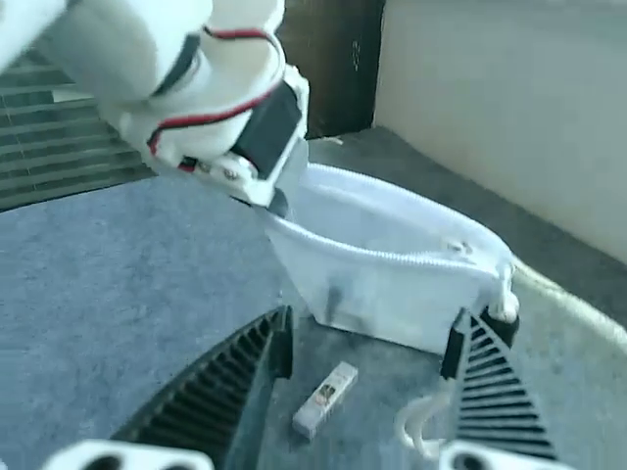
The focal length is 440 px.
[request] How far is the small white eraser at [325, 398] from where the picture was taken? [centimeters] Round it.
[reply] 30
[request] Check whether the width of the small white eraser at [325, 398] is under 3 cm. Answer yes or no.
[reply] yes
